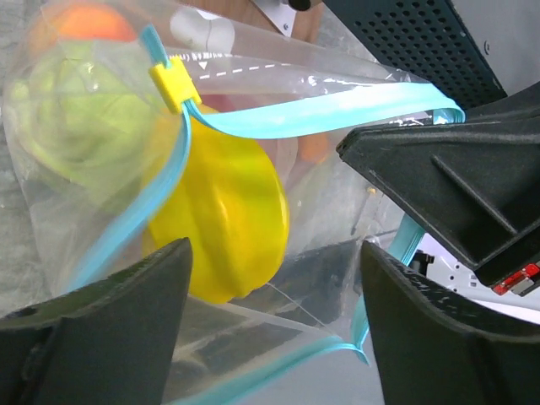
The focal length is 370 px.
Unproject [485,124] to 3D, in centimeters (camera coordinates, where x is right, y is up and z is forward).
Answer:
(8.5, 3.1, 13.8)

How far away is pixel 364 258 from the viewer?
0.136 metres

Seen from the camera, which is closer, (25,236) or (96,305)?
(96,305)

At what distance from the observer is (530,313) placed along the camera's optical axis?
450mm

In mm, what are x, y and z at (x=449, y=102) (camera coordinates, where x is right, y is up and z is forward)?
(70, 39, 138)

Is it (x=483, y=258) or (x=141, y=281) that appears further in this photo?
(x=483, y=258)

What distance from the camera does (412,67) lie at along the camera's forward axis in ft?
0.546

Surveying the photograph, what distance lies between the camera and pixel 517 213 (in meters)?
0.147

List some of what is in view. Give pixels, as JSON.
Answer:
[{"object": "green ball", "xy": [78, 118]}]

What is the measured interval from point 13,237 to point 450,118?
29.6cm

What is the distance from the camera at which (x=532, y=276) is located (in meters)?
0.148

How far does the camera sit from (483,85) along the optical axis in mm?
163

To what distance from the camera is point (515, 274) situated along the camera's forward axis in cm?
14.7

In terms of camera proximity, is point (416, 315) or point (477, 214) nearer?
point (416, 315)

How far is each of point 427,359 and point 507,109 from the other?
12.2 centimetres

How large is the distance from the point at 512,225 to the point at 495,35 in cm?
8.5

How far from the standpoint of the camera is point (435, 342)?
2.77 inches

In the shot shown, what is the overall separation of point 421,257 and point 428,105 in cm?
45.9
